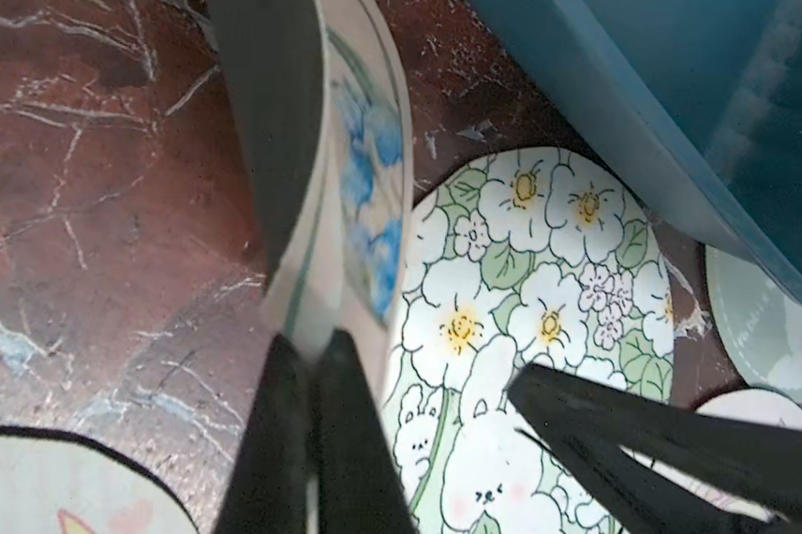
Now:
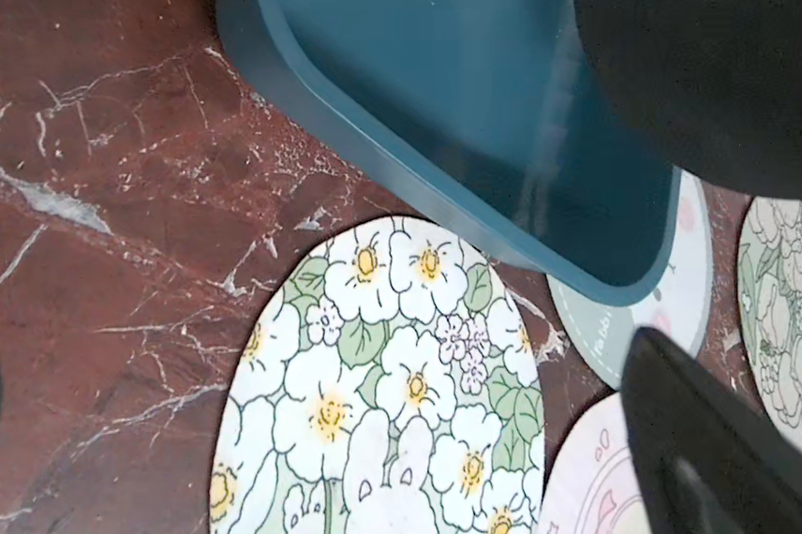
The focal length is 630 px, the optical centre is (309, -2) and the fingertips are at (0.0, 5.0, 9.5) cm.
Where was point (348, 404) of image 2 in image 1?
[480, 323]
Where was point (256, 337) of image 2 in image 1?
[402, 233]
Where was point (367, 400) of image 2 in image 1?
[499, 324]
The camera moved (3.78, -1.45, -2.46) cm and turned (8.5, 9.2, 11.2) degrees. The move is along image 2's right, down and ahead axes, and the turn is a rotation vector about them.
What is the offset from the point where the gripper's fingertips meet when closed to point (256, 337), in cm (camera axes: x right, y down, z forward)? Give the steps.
Same point in image 1: (402, 233)
Lens distortion: small
With the camera's turn undone = (402, 233) rotated by (-8.5, -9.2, -11.2) degrees = (359, 327)
Disparity in x = 359 − 256 = 103 px
Pixels from centre = 359 − 309 = 50 px
Depth = (focal length × move right − pixels from centre × move ahead) ÷ disparity = (630 × 3.78 − 50 × (-2.46)) ÷ 103 = (2381.4 − (-123)) ÷ 103 = 2504.4 ÷ 103 = 24.3 cm
Right of the camera ≈ -2.1 cm
Down from the camera ≈ 12.3 cm
From the fingertips = (right, down, depth) − fingertips = (-2.1, 12.3, 24.3) − (0.0, 5.0, 9.5) = (-2.1, 7.3, 14.8) cm
Would closing now pinch that exact spot? no
